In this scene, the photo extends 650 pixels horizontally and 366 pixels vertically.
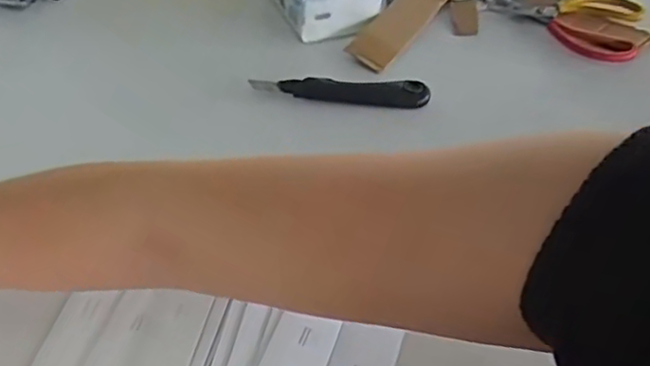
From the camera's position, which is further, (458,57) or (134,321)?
(458,57)

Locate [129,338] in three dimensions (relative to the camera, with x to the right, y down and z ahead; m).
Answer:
(-0.138, 0.110, 0.426)

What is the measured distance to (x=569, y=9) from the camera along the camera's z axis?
0.82m

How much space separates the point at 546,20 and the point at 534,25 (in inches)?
0.65

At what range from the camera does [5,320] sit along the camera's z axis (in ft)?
1.43

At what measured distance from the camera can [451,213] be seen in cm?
27.1

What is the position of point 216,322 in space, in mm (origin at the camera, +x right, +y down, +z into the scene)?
(-74, 96, 419)

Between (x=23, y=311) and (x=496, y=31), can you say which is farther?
(x=496, y=31)

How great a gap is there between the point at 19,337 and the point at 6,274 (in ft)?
0.30

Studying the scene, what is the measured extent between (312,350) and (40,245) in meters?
0.18

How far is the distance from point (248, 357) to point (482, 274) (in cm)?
19.6

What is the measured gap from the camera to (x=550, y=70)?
29.46 inches

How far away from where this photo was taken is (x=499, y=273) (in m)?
0.27

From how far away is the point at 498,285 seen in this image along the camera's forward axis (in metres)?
0.27

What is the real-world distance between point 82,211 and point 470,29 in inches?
23.22

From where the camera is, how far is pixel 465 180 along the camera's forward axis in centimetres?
26.8

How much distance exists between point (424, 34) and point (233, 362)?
48.0 cm

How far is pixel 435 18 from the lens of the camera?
78.7 cm

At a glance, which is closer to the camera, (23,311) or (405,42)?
(23,311)

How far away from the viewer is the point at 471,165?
271mm

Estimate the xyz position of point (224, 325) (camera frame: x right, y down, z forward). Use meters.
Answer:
(-0.069, 0.097, 0.417)
